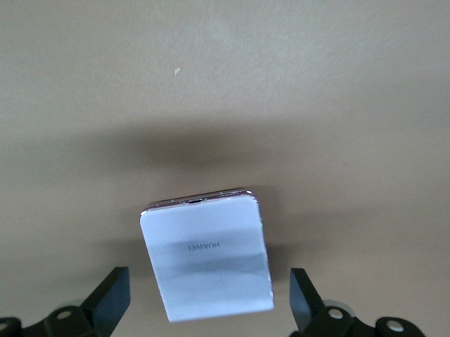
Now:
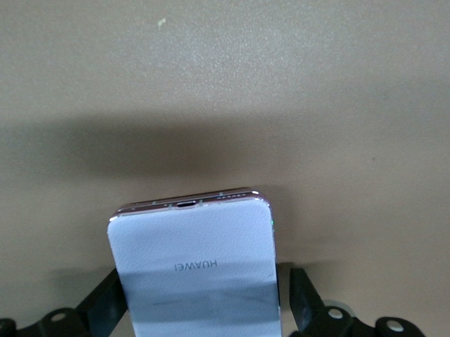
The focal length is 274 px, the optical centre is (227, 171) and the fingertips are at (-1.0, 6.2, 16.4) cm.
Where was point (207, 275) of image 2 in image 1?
[213, 253]
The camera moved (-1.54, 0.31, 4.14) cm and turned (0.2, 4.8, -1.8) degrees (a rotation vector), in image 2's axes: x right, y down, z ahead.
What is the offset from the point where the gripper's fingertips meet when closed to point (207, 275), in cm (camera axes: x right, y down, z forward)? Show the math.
In image 1: (213, 253)
Lens distortion: small
Without the rotation = (213, 253) rotated by (-0.2, -4.8, 1.8) degrees = (187, 254)
Shift in y = 254 − 275 = -21 px
Pixels from centre = 254 − 171 = 83 px
Depth = (focal length × move down − pixels from centre × move ahead) ÷ shift = (274 × 0.31 − 83 × 4.14) ÷ (-21) = (84.94 − 343.62) ÷ (-21) = -258.68 ÷ (-21) = 12.3 cm
Right of the camera = (x − centre x) × depth ÷ focal length = (207 − 227) × 12.3 ÷ 274 = -0.9 cm
Down from the camera = (y − centre y) × depth ÷ focal length = (275 − 171) × 12.3 ÷ 274 = 4.7 cm
Offset = (right, down, depth) − fingertips = (-0.9, 4.7, 12.3) − (-1.0, 6.2, 16.4) = (0.1, -1.5, -4.1) cm
Would closing now pinch that exact spot? no
